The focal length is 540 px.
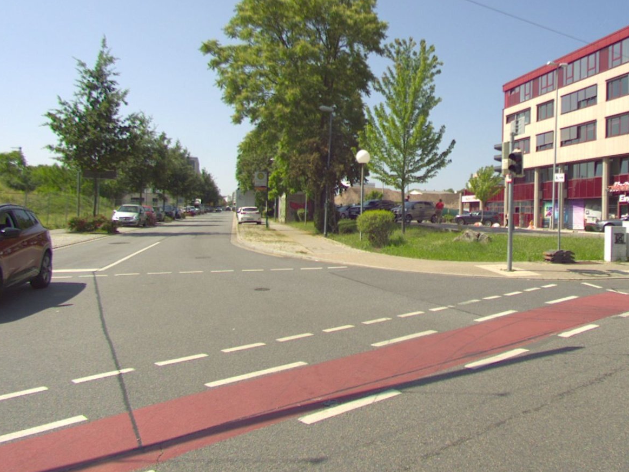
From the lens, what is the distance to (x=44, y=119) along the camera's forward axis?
3118 centimetres

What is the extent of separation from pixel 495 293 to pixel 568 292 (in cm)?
143

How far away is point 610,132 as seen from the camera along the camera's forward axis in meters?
47.8

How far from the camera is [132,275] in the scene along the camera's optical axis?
43.7 ft

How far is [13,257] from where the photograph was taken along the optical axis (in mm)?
9617

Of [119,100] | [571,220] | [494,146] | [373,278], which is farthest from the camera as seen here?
[571,220]

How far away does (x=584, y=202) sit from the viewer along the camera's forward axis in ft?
179

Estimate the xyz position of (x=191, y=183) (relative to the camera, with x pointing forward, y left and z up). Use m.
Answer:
(74.28, 16.14, 6.82)

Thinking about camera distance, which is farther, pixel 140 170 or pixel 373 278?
pixel 140 170

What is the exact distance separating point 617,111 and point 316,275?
45690 millimetres

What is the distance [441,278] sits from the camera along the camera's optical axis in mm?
11969

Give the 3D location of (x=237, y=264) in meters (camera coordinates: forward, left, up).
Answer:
(15.39, 2.07, -0.75)

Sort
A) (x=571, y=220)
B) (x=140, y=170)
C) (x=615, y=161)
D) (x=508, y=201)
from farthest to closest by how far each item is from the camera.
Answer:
(x=508, y=201) → (x=571, y=220) → (x=615, y=161) → (x=140, y=170)

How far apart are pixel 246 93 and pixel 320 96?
5.77 metres

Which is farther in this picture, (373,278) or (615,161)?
(615,161)

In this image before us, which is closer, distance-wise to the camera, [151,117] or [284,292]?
[284,292]

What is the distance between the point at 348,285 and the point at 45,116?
2639 centimetres

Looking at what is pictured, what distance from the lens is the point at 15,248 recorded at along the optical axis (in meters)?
9.74

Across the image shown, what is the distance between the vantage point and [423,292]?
33.2ft

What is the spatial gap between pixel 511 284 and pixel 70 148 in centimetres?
2590

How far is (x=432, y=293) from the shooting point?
1003 centimetres

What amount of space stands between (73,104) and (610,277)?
2740cm

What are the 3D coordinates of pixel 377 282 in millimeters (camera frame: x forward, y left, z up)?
(11540, -1369, -969)
